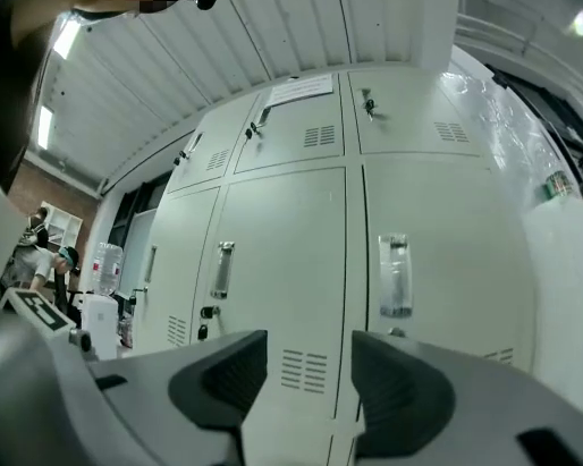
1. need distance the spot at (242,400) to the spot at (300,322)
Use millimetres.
My estimate is 182 millimetres.
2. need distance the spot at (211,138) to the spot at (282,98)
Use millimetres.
My estimate is 270 millimetres.
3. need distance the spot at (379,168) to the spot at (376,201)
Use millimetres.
My estimate is 68 millimetres.
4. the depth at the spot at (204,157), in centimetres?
It's roughly 49.5 centimetres from the lens.
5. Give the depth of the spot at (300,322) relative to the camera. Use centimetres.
The spot at (300,322) sits about 22.8 centimetres away.
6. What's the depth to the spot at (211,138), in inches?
It's 20.8 inches away.
